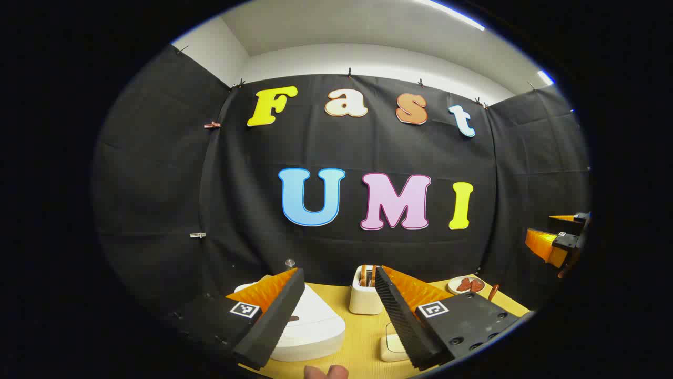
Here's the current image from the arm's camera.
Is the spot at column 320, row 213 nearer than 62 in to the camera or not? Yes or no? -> Yes.
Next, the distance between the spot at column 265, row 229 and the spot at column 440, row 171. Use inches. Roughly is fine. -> ~40 in
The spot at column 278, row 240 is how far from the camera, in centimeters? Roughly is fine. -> Looks like 81 cm.
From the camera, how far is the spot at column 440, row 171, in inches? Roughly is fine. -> It's roughly 31 in from the lens.
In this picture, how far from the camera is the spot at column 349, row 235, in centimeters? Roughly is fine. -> Depth: 80 cm.
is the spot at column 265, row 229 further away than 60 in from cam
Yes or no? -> No.
